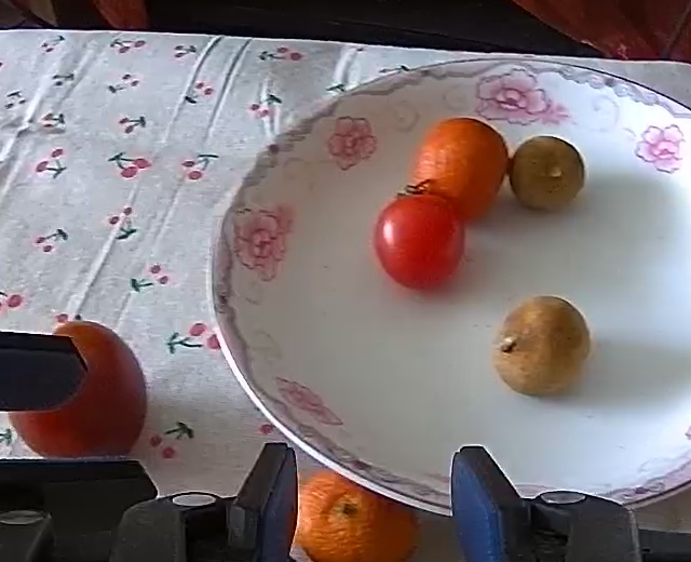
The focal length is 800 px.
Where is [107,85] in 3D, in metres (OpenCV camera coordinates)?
(-0.109, -0.089, 0.349)

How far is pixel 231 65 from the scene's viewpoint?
343mm

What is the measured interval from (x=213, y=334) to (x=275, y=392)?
0.06 metres

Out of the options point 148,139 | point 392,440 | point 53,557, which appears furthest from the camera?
point 148,139

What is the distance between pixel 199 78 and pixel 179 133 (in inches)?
1.27

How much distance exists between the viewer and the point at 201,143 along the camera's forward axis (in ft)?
1.05

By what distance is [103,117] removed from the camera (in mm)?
336

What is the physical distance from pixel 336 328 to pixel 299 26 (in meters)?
0.24

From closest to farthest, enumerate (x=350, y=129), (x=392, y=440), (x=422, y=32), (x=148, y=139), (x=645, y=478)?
(x=645, y=478)
(x=392, y=440)
(x=350, y=129)
(x=148, y=139)
(x=422, y=32)

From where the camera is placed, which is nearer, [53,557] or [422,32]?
[53,557]

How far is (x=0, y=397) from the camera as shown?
0.16 meters

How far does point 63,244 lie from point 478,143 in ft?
0.51

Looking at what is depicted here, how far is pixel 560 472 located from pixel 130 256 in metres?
0.17

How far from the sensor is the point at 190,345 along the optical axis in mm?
258

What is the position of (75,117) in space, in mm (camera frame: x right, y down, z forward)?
(-120, -72, 337)

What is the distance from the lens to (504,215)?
273 mm

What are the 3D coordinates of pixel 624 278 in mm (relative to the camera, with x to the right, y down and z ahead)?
(91, -1, 251)

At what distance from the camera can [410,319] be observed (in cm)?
25.0

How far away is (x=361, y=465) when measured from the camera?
189mm

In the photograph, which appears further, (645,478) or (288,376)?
(288,376)

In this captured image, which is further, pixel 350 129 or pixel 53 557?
pixel 350 129

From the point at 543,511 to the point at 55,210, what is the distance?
249 mm

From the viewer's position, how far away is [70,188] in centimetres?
30.8
